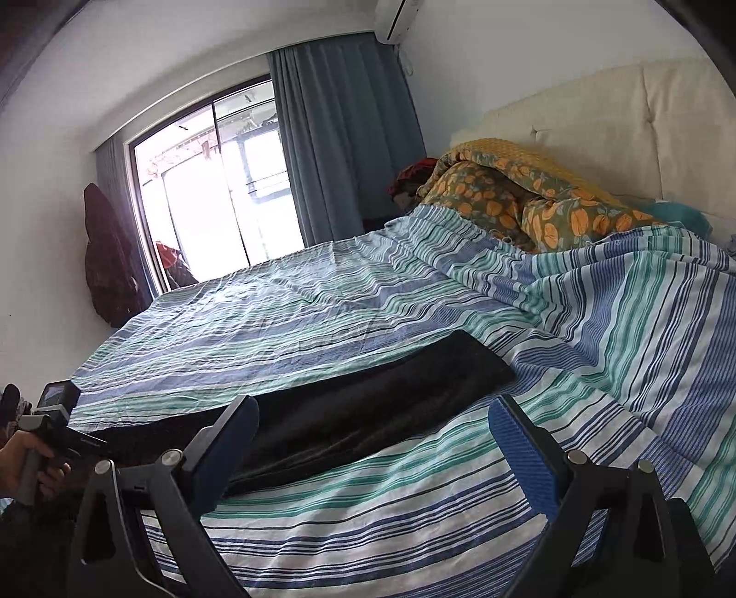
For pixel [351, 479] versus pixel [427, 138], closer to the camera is pixel [351, 479].
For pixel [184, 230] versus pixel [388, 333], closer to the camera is pixel [388, 333].
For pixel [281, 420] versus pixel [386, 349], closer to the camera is pixel [281, 420].
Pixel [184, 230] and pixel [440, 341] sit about 3256mm from each other.
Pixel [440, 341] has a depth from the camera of 391mm.
